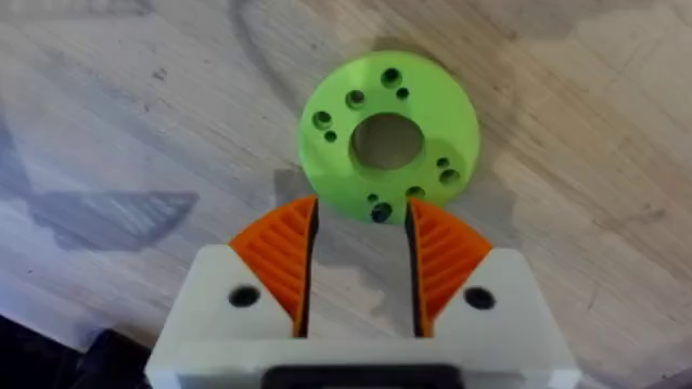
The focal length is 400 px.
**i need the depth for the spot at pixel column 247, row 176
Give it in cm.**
23.0 centimetres

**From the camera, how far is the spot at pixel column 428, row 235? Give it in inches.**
5.9 inches

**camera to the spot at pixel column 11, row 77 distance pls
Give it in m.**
0.214 metres

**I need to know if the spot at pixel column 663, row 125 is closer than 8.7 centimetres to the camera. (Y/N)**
N

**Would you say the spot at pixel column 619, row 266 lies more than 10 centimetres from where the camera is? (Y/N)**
Y

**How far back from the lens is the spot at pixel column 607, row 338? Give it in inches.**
10.4 inches

